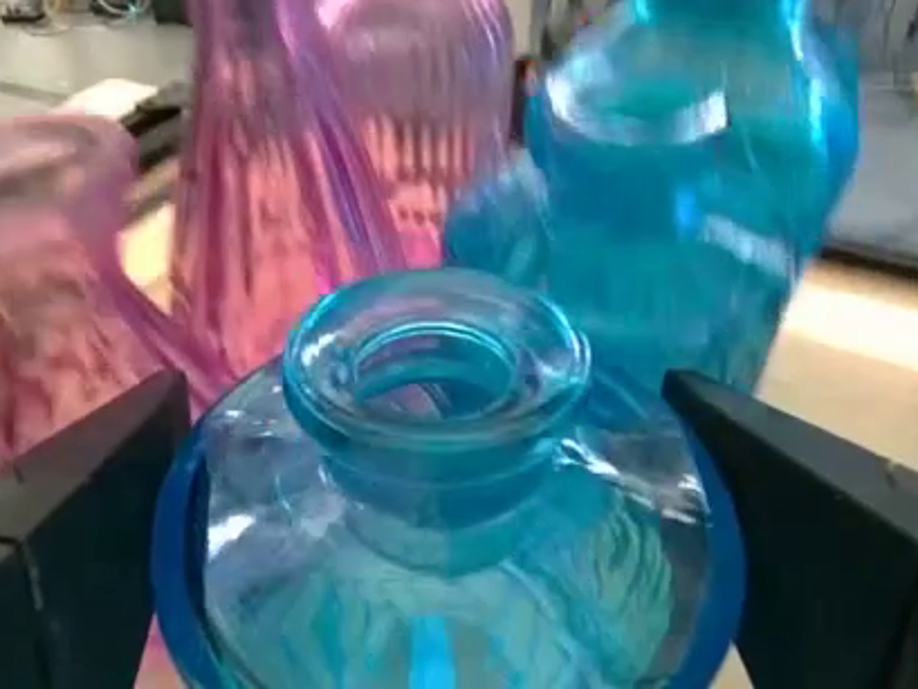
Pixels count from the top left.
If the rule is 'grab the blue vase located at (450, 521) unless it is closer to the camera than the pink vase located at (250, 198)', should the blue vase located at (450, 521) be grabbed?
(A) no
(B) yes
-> (A)
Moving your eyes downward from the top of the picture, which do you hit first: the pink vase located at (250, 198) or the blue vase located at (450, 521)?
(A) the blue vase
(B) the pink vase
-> (B)
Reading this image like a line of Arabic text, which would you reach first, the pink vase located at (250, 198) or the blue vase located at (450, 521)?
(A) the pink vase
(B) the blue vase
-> (B)
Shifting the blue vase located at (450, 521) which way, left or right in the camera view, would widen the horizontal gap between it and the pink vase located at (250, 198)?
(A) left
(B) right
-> (B)
